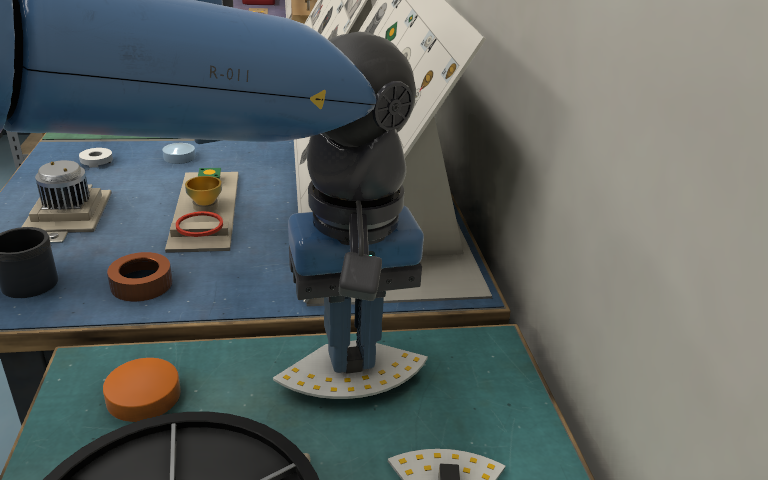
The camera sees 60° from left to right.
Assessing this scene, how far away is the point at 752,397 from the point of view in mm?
350

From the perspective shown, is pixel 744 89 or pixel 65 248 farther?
pixel 65 248

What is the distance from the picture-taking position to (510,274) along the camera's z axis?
0.724m

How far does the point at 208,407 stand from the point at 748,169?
0.420m

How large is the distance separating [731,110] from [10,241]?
643 mm

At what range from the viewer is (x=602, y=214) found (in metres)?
0.510

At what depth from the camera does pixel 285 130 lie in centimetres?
39.0

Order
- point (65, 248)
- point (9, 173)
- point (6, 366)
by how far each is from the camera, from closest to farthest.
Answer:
point (6, 366), point (65, 248), point (9, 173)

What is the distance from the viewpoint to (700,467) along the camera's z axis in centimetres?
39.6

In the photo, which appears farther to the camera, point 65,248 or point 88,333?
point 65,248

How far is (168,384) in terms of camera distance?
0.538 m

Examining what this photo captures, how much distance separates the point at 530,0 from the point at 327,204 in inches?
12.86

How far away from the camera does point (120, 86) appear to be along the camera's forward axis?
0.312 meters

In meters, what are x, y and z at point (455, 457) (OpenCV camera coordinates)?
(0.054, 0.163, 0.505)

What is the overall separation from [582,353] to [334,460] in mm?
218

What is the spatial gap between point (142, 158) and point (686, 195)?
0.762m

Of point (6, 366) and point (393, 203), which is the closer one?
point (393, 203)

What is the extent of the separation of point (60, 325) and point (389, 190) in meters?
0.362

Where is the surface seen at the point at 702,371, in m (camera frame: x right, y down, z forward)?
(0.186, 0.077, 0.392)

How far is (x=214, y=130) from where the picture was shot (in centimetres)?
36.3

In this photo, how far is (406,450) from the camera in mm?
513

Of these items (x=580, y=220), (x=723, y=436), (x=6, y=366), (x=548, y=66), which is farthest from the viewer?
(x=6, y=366)

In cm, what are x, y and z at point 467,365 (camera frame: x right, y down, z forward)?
(7.5, 11.2, 60.1)
